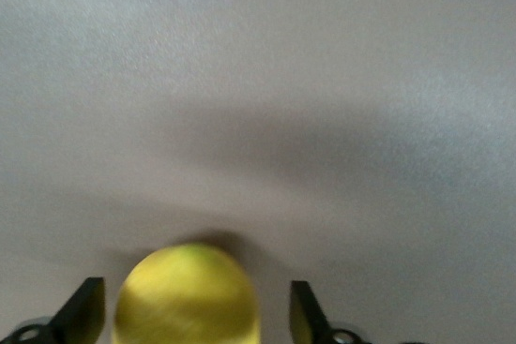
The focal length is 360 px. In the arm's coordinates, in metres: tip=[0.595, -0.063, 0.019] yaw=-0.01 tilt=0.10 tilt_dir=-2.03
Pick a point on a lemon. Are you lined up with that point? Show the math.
Lemon: at (187, 316)
Where the gripper would land: (197, 302)
Offset right in the picture ≈ 0.000 m
Offset up in the picture ≈ 0.012 m, ignoring height (the point only appears below the landing spot because of the viewpoint)
Picture right, in the arm's axes = (cos(yaw), sin(yaw)) = (cos(-0.01), sin(-0.01)) = (1.000, -0.010)
Picture up, in the arm's axes = (-sin(yaw), cos(yaw)) = (0.010, 1.000)
Move = offset right × picture right + offset up × picture up = 0.000 × (1.000, -0.010) + 0.012 × (0.010, 1.000) = (0.000, 0.012) m
Target = tip + move = (0.595, -0.063) + (0.000, 0.012) = (0.595, -0.051) m
Length of the move = √(0.000² + 0.012²) = 0.012 m
Lined up (within 0.02 m)? 0.012 < 0.02, so yes
